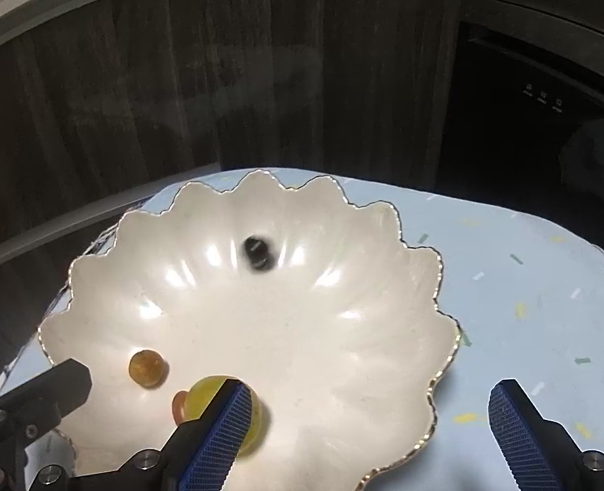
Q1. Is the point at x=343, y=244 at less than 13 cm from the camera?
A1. Nope.

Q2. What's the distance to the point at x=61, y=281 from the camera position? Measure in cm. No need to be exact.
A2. 60 cm.

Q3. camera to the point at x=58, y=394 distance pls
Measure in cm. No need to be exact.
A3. 10 cm.

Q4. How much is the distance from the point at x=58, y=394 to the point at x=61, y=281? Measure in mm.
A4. 621 mm.

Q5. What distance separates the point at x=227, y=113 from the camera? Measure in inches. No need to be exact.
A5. 21 in.

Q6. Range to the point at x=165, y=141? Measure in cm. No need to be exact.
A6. 54 cm.

